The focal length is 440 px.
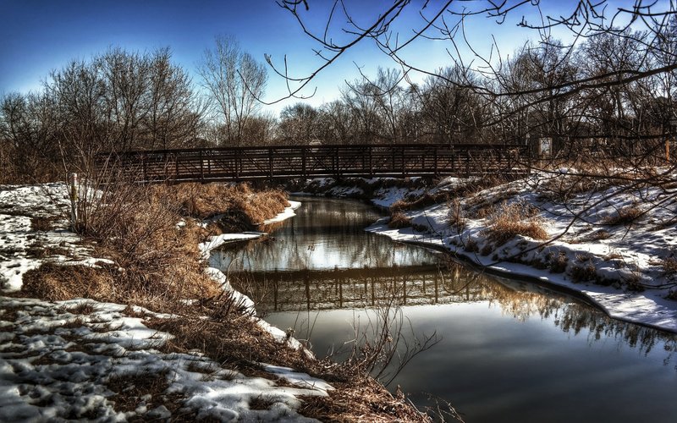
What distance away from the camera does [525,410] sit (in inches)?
185

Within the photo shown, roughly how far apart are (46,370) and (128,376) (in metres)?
0.58

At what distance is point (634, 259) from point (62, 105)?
25.3 m

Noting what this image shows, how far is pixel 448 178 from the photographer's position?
76.9 feet

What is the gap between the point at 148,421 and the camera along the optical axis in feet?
9.31

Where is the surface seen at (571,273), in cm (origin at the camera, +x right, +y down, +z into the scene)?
(500, 133, 948)

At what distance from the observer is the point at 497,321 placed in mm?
7547

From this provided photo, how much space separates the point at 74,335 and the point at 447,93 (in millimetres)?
3810

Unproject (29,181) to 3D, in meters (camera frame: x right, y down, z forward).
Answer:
(-10.29, -1.00, 14.69)

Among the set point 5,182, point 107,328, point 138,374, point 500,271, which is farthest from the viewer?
point 5,182

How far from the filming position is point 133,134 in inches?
843

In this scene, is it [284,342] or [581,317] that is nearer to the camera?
[284,342]

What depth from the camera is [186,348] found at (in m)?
4.07

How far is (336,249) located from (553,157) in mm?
11740

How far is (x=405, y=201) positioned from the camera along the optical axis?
23125mm

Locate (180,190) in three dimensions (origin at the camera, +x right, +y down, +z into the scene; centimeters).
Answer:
(-583, -77, 1633)

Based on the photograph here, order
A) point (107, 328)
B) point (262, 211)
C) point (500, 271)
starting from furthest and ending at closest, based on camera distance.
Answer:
1. point (262, 211)
2. point (500, 271)
3. point (107, 328)

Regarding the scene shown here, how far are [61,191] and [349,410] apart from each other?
10310mm

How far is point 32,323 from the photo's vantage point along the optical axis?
13.6 feet

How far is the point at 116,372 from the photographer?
3.34 m

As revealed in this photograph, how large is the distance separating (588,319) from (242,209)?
48.0 ft

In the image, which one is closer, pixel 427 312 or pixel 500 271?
pixel 427 312

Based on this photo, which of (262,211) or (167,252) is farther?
(262,211)
